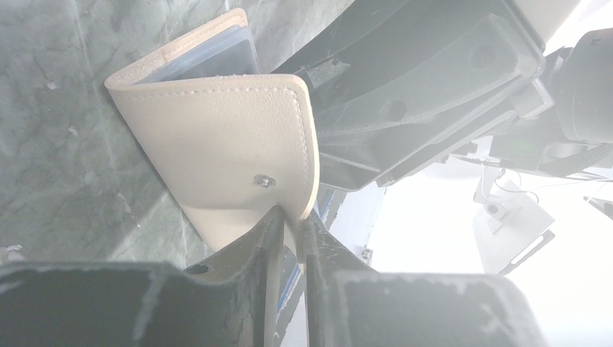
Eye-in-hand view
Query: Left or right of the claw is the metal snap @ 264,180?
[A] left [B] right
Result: A
